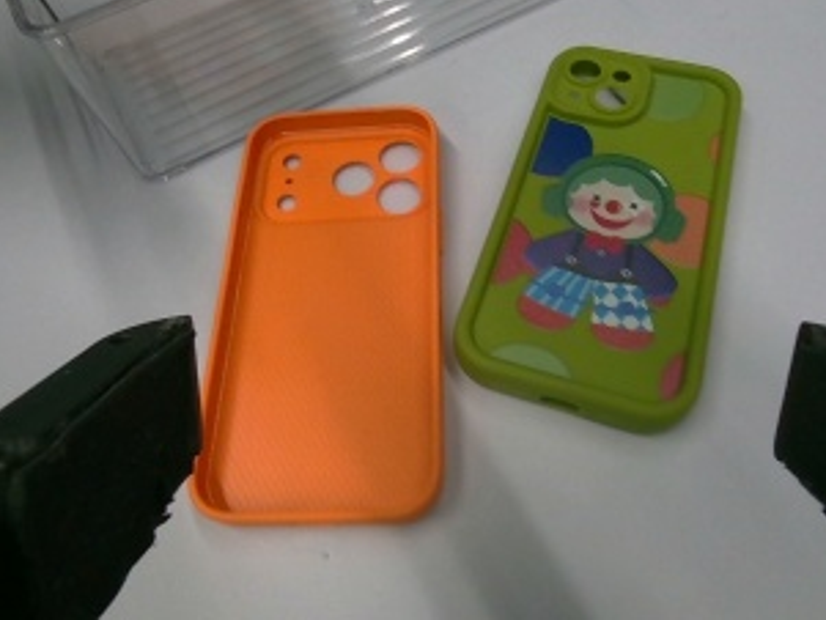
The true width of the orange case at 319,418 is 7.5 centimetres.
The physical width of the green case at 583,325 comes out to 7.2 centimetres.
